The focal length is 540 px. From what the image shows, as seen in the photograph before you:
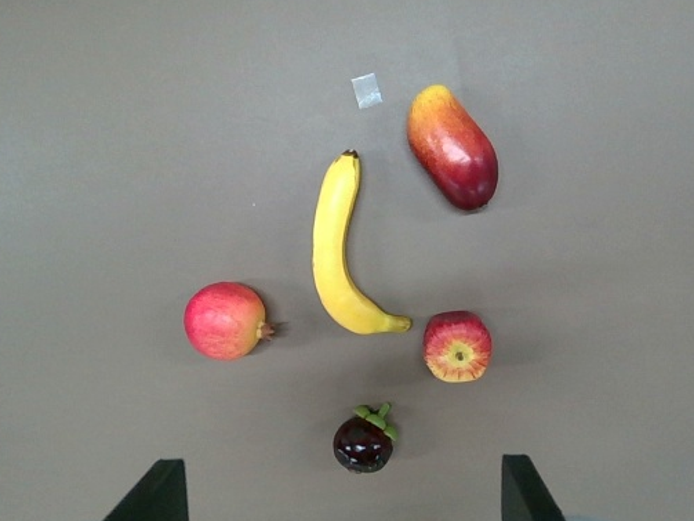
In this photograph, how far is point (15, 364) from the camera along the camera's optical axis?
0.62 m

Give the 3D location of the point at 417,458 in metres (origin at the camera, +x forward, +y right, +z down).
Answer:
(0.583, 0.078, 0.218)

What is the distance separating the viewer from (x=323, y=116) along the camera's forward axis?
0.54 m

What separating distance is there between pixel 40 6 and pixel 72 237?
231 mm

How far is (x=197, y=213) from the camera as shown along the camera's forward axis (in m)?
0.57

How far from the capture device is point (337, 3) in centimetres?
52.1

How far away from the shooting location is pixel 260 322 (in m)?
0.53

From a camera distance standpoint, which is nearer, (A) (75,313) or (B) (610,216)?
(B) (610,216)

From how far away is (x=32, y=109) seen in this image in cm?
57.0

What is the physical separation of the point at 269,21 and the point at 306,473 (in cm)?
47.9

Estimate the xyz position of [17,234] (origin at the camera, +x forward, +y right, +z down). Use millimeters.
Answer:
(593, -352, -28)

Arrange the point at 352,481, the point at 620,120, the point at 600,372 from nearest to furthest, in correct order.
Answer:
the point at 620,120 → the point at 600,372 → the point at 352,481

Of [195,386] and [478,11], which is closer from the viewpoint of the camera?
[478,11]

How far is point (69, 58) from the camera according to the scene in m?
0.56

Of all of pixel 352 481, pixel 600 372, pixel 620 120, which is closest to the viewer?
pixel 620 120

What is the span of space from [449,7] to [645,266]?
323 mm

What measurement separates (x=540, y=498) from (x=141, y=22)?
1.874ft

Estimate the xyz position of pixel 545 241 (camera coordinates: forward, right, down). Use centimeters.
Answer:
(53.2, 20.2, -2.0)

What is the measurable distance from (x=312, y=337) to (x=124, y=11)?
0.38 m

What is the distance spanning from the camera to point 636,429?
1.808 feet

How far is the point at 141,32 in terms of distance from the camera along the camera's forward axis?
1.791 ft

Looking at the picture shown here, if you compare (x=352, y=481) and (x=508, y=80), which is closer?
(x=508, y=80)

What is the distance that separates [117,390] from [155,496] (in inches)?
20.78
